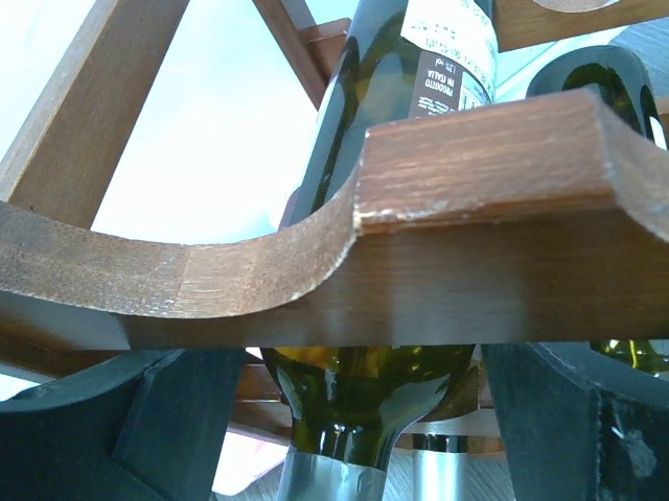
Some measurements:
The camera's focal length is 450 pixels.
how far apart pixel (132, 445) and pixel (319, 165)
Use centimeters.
8.7
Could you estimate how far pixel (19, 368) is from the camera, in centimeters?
10.6
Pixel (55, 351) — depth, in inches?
4.3
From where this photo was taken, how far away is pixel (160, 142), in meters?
0.348
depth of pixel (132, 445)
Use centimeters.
8.2
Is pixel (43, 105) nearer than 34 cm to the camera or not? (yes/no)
Yes
